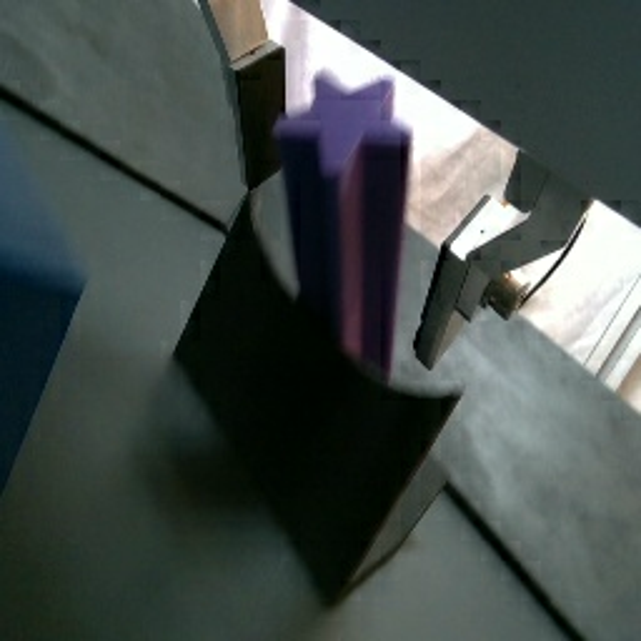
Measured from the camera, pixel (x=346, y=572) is 14.2 cm away.
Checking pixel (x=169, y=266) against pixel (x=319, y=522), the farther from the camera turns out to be pixel (x=169, y=266).
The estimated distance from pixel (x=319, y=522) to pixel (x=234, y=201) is 43.9 cm.
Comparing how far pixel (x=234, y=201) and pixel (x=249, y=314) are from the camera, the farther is pixel (x=234, y=201).
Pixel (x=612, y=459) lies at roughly 35.3 cm from the camera.
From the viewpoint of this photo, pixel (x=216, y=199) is 50.5 cm away.
